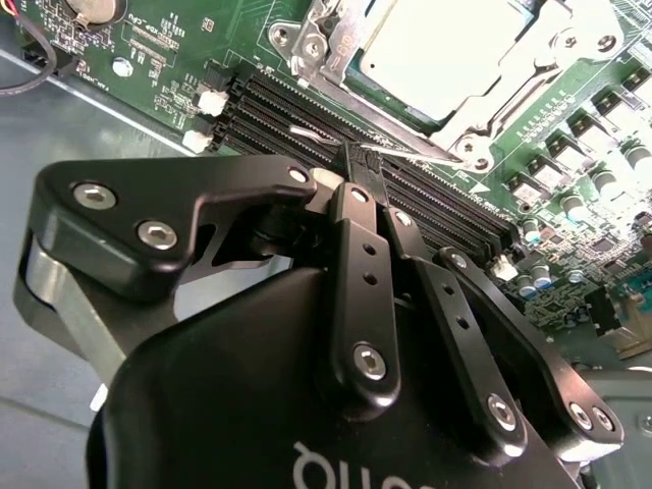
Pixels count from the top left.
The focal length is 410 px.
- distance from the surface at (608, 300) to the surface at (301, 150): 16.9 centimetres
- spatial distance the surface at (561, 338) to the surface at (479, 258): 8.6 centimetres
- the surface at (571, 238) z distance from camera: 18.9 centimetres
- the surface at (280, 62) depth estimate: 15.5 centimetres
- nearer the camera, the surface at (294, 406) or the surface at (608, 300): The surface at (294, 406)
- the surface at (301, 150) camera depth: 17.8 centimetres
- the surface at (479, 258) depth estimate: 19.8 centimetres
